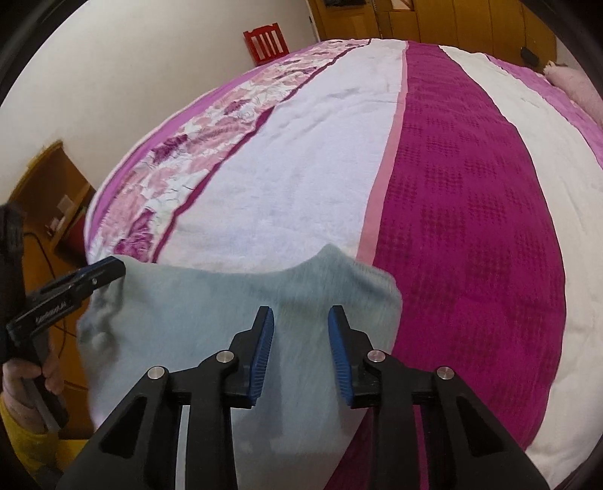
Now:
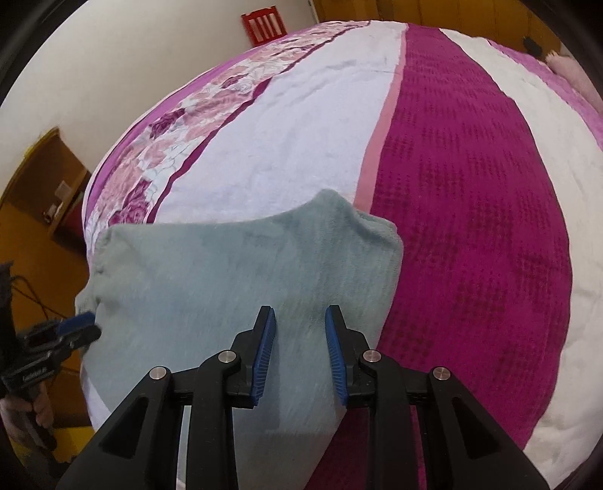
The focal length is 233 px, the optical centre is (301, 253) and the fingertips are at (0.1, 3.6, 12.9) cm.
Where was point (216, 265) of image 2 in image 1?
[224, 314]
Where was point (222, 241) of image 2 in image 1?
[228, 291]
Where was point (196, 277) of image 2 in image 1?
[205, 324]
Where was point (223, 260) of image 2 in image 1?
[229, 310]
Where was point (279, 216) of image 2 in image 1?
[283, 272]
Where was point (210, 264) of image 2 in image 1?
[218, 313]
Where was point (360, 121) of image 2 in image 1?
[364, 161]
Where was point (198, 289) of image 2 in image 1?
[207, 335]
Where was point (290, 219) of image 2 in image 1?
[294, 275]
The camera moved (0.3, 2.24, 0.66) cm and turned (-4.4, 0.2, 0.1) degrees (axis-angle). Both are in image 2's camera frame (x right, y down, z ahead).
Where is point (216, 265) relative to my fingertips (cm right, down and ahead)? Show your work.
Match in image 1: (224, 314)
Lens distortion: too large to triangulate
Depth by eye ≈ 14.3 cm
Right of the camera ≈ -5.5 cm
Down from the camera ≈ 0.8 cm
Offset = (right, down, depth) - fingertips = (-5.5, 0.8, 14.3) - (0.1, 3.6, 12.9) = (-5.6, -2.8, 1.4) cm
Would closing now pinch that exact spot? no
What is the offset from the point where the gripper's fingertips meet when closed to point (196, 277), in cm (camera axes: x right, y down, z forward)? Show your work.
Match in image 1: (205, 324)
Lens distortion: too large to triangulate
Depth by eye ≈ 14.4 cm
Right of the camera ≈ -7.1 cm
Down from the camera ≈ 1.7 cm
Offset = (right, down, depth) - fingertips = (-7.1, 1.7, 14.4) - (0.1, 3.6, 12.9) = (-7.2, -1.9, 1.5) cm
Would closing now pinch that exact spot? no
